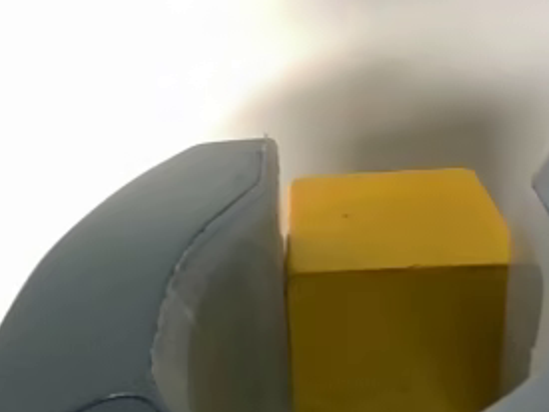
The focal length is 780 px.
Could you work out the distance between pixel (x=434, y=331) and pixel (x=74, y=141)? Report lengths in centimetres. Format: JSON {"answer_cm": 13.5}
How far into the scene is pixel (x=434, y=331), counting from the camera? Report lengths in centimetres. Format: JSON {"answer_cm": 11.8}
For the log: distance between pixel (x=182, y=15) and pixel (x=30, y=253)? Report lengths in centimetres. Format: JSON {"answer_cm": 8.5}
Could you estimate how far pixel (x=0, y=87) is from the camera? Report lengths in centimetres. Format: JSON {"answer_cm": 21.4}
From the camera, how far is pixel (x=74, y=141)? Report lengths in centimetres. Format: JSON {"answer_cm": 22.0}
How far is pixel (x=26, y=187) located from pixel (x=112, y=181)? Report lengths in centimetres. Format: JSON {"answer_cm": 2.5}
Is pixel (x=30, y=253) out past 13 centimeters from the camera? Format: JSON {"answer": true}
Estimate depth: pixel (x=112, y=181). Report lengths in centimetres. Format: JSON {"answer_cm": 22.5}
